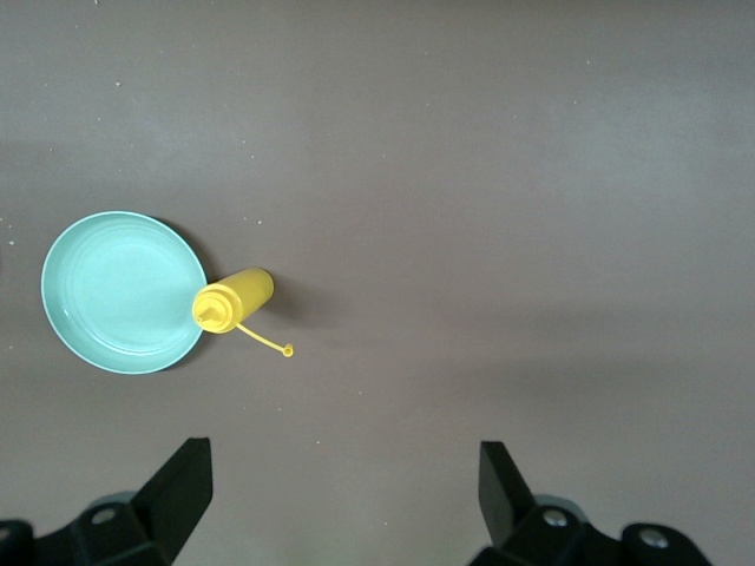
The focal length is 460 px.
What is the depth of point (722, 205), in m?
0.550
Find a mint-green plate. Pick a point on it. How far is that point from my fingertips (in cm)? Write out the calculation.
Where the fingertips would meet: pixel (350, 451), depth ≈ 16.4 cm
Mint-green plate: pixel (122, 276), depth ≈ 55.8 cm
Ahead = object depth − fingertip depth = 55.8 − 16.4 = 39.4 cm
Right of the fingertips ≈ -30.7 cm
Down from the fingertips ≈ -7.0 cm
Distance = √(ahead² + right² + down²) = √(39.4² + (-30.7)² + (-7.0)²) = 50.4 cm
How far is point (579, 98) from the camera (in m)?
0.529
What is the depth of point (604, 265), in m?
0.562
